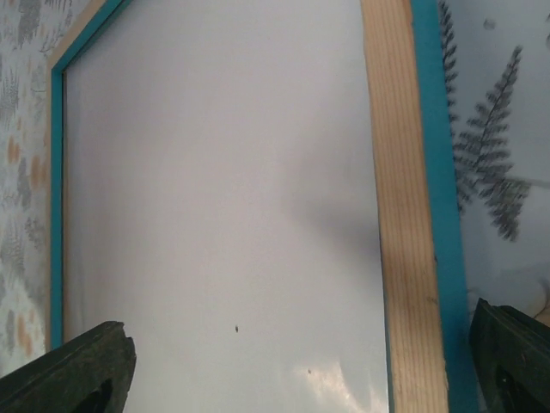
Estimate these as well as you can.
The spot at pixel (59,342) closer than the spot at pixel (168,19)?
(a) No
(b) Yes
a
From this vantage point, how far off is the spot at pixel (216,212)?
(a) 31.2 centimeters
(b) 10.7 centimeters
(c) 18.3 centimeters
c
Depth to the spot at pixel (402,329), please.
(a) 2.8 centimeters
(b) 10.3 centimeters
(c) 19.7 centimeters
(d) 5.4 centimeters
b
